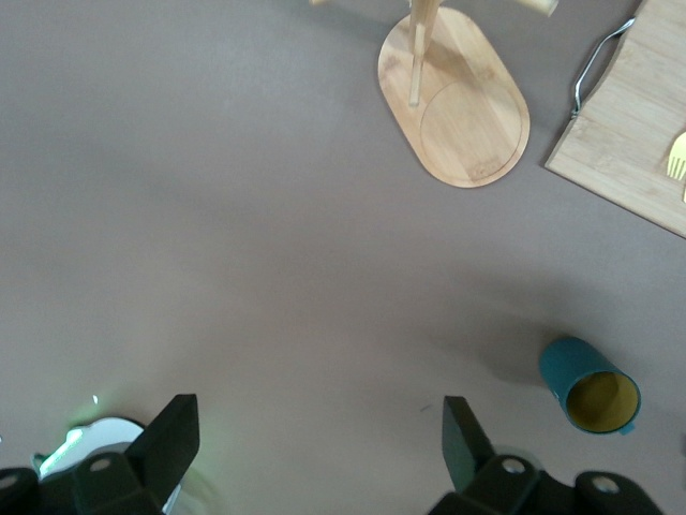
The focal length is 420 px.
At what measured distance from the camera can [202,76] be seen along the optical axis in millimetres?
533

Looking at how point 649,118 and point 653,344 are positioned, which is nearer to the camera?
point 649,118

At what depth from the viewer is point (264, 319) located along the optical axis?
0.595m

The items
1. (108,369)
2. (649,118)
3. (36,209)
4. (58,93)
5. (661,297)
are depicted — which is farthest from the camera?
(108,369)

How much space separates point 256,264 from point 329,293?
4.30 inches

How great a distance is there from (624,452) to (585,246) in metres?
0.302

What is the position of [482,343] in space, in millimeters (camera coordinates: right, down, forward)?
(186, 111, 565)

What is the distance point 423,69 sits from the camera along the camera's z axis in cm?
49.1

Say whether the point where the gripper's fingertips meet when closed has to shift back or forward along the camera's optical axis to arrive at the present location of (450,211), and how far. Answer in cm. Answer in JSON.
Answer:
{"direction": "forward", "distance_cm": 36.8}

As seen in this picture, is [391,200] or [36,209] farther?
[36,209]

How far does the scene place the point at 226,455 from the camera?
25.76 inches

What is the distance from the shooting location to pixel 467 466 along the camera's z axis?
11.8 centimetres

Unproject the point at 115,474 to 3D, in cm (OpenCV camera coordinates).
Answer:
(-5.6, 5.2, 10.0)

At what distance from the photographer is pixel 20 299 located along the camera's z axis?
63.8cm

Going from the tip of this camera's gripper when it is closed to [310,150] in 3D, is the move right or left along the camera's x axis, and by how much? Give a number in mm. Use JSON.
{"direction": "left", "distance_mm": 36}

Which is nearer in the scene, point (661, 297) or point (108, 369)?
point (661, 297)

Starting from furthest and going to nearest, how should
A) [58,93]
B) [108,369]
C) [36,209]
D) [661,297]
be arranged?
1. [108,369]
2. [36,209]
3. [58,93]
4. [661,297]

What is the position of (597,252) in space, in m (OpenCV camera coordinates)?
(0.317, -0.012, 0.521)

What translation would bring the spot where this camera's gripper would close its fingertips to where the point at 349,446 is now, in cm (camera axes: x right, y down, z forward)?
(1.6, 21.6, 45.9)

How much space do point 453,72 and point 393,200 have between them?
0.166m

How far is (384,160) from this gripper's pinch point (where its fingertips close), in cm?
41.5

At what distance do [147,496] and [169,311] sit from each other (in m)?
0.569

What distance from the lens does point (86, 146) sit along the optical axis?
1.875ft

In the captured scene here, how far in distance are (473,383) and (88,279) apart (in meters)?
0.582

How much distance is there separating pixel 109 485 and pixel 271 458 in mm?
608

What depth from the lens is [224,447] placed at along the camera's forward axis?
2.137 feet

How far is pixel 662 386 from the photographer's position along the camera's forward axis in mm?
549
